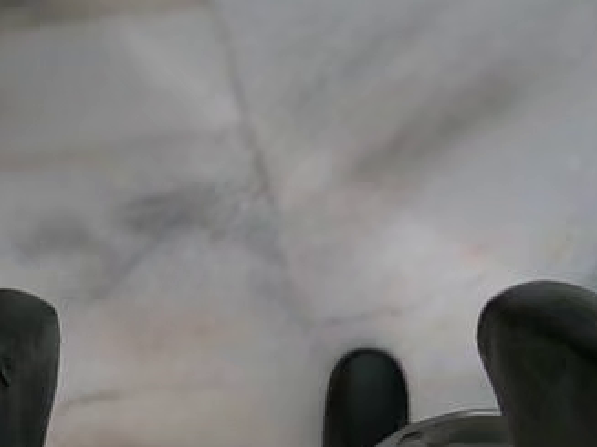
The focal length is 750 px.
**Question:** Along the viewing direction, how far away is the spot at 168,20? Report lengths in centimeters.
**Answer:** around 66.2cm

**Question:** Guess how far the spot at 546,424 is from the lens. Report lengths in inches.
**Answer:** around 3.4in

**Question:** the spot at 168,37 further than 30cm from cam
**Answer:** yes

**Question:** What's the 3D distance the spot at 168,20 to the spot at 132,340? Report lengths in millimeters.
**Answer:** around 283mm

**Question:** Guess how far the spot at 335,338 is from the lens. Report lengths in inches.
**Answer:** around 25.1in

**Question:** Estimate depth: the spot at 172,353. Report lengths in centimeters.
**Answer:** around 63.5cm

